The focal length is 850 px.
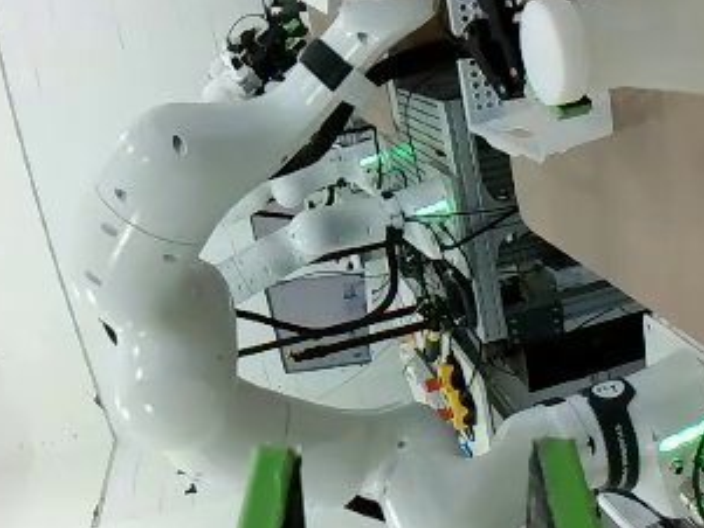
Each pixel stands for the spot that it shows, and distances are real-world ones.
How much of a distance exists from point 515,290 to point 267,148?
1.56 metres

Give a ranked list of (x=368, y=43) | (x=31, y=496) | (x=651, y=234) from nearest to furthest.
(x=368, y=43), (x=651, y=234), (x=31, y=496)

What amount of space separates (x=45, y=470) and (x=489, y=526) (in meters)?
4.25

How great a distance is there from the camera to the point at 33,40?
384.0 cm

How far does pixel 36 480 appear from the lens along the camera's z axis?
4451 millimetres

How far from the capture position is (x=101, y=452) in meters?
4.58

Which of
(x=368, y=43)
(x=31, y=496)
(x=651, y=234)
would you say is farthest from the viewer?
(x=31, y=496)

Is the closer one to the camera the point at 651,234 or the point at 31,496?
the point at 651,234

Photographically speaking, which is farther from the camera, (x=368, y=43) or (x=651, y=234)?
(x=651, y=234)

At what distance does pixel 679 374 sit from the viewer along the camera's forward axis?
0.90 meters

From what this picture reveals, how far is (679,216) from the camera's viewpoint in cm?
63.0

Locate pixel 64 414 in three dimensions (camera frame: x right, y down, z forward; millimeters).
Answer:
(-1578, 822, 4408)

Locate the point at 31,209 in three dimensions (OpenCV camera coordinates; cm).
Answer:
(-162.2, -27.7, 407.2)

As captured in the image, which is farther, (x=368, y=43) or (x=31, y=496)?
(x=31, y=496)

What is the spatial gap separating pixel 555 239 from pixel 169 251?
0.47 m

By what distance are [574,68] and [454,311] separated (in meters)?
1.78

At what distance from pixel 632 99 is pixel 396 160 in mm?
1826

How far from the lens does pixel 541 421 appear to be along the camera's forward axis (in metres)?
0.89

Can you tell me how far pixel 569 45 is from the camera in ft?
1.24

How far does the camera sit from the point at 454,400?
2122 millimetres

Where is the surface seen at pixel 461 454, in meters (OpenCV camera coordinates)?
(0.115, 0.201, 0.871)

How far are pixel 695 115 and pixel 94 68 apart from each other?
149.22 inches

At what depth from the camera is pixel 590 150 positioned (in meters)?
0.77
